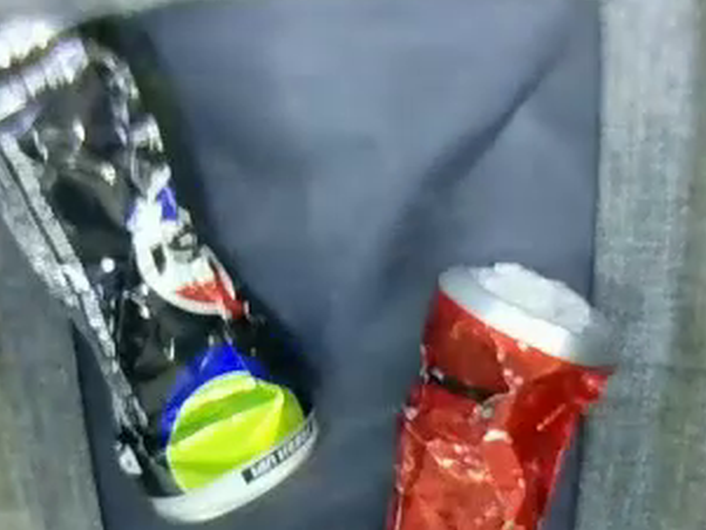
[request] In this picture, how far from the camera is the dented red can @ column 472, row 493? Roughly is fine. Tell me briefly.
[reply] Its depth is about 0.21 meters.
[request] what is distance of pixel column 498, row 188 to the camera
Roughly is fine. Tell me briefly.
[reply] I'd say 0.24 meters.
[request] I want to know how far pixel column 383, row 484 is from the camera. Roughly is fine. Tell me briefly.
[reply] 0.26 meters, roughly.
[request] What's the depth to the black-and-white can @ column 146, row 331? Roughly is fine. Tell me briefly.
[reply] It's 0.22 meters away.
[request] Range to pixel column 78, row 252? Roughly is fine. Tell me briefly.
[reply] Approximately 0.22 meters.
